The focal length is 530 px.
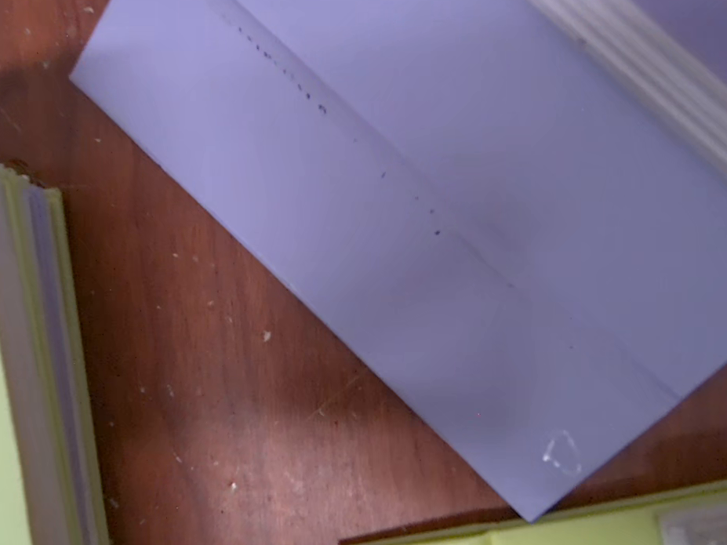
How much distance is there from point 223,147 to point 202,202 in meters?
0.014

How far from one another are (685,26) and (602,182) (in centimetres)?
2.7

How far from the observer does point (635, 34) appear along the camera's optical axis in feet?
0.346

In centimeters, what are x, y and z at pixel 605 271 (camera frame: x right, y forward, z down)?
(5.0, 12.2, 0.1)

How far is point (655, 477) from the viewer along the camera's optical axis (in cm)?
12.6

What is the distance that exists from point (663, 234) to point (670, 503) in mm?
54

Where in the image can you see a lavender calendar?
(449,186)

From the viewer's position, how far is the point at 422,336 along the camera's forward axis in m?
0.127

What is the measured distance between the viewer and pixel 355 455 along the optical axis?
0.430ft

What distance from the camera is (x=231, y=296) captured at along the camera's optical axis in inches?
5.13

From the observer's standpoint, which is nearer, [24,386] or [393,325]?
[24,386]

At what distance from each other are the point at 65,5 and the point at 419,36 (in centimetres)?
8.7

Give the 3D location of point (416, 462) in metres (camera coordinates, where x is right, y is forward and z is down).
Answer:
(0.013, 0.130, 0.044)

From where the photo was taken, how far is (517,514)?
129 millimetres

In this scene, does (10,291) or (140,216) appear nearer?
(10,291)

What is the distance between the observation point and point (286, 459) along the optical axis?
0.435 feet

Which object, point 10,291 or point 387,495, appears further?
point 387,495

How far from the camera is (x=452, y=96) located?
120mm
